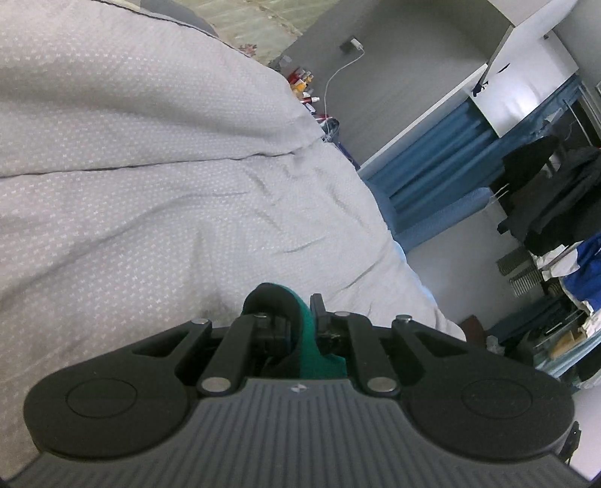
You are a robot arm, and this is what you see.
In three-dimensional space, how far apart are the point at (502, 213) and the point at (510, 89)? Use centimetres.
Answer:
87.5
From where the camera stands, is the point at (103, 39) or the point at (510, 89) closer?
Answer:
point at (103, 39)
From this vantage point, how far off is the point at (502, 213)? Use centimetres.
Answer:
159.1
Distance of the point at (321, 29) from the lens? Use centimetres.
Answer:
76.9
Report the depth value at the point at (353, 278). Use centimetres.
Answer:
38.4
From where this photo was taken, how far away is the point at (142, 86)? Use centimetres.
Answer:
17.5
I'm wondering how far the point at (520, 228) is from the point at (103, 39). Use centimetres.
Answer:
132.3
Quick one: depth of the point at (520, 228)? Use centimetres.
Answer:
90.6
